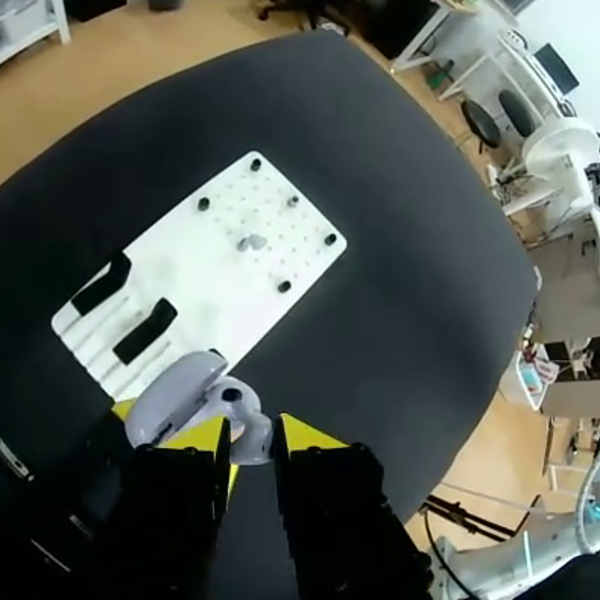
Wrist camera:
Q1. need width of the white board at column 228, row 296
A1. 6.3 in

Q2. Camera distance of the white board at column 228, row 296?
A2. 12.5 in

